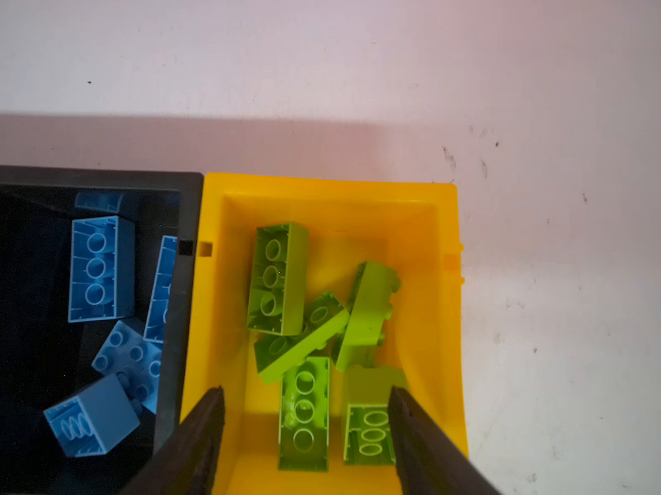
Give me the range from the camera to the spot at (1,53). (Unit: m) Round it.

0.21 meters.

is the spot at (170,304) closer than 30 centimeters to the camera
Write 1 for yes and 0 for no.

1

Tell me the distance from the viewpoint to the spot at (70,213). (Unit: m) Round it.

0.16 meters.

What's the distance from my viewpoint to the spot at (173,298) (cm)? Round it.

12 centimeters.

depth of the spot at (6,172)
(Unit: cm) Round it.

12 centimeters.

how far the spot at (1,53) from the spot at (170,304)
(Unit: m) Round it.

0.30 meters.

